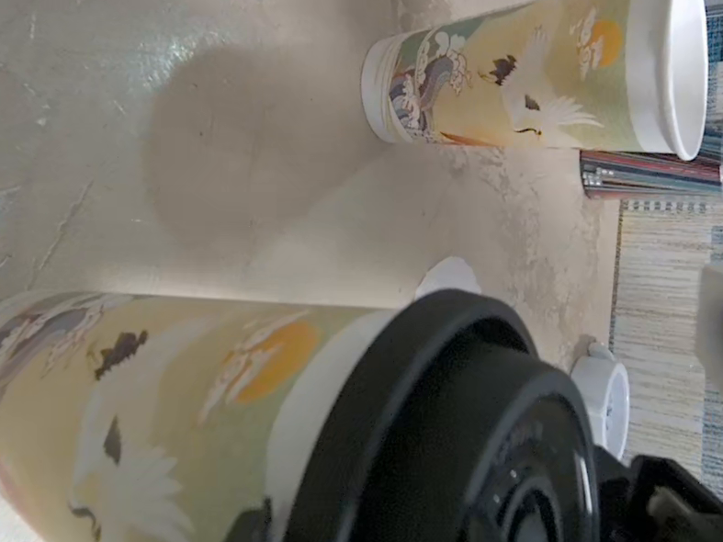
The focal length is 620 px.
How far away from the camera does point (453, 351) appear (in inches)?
3.90

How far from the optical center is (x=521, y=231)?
0.50m

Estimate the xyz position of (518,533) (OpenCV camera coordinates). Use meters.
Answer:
(0.023, 0.036, 0.096)

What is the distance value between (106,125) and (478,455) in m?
0.19

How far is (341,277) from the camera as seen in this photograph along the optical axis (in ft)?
1.08

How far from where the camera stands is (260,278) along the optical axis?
285 mm

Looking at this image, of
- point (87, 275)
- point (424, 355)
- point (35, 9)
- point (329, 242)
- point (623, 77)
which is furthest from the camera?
point (329, 242)

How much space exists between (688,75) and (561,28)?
0.220ft

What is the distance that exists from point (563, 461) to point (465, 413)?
0.089ft

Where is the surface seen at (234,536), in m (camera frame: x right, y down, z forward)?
(-0.018, 0.034, 0.091)

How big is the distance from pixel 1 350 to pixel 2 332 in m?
0.01

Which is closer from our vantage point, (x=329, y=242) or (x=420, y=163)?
(x=329, y=242)

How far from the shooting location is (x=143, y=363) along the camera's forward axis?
0.416 feet

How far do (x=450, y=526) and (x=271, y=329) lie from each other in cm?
4.7

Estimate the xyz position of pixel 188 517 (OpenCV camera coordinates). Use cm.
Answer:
(-2.7, 3.5, 10.0)

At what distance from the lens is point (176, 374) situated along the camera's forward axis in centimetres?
11.8

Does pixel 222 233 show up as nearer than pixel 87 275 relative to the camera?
No

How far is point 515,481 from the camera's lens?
0.310ft

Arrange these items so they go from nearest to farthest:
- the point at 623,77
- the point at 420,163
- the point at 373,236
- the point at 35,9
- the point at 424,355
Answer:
the point at 424,355, the point at 35,9, the point at 623,77, the point at 373,236, the point at 420,163

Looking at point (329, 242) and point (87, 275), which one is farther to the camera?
point (329, 242)

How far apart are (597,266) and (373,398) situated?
23.49 inches

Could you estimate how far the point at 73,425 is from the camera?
0.13m

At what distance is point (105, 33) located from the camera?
217mm
